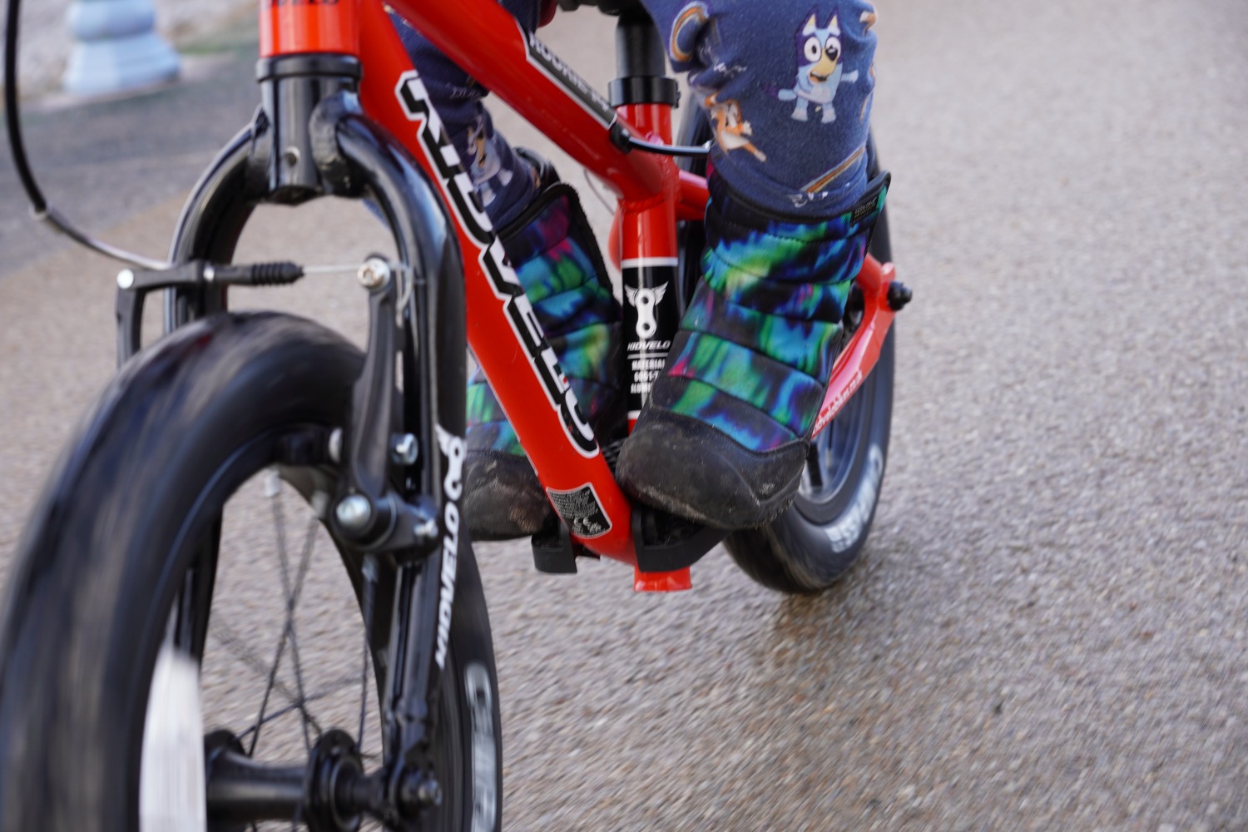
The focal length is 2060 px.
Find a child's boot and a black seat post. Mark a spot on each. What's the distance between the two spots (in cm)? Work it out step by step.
Child's boot: at (573, 339), depth ≈ 99.8 cm
Black seat post: at (641, 61), depth ≈ 100.7 cm
Gap in the image plane ≈ 14.0 cm
Depth gap = 100.7 - 99.8 = 0.9 cm
Total distance = √(gap in the image plane² + depth gap²) = √(14.0² + 0.9²) = 14.0 cm
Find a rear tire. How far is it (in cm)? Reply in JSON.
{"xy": [833, 453], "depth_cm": 120.3}
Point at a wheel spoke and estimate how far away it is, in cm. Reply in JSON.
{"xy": [289, 611], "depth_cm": 79.9}
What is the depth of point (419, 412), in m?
0.738
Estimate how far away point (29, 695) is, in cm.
65.6
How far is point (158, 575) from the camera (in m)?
0.681
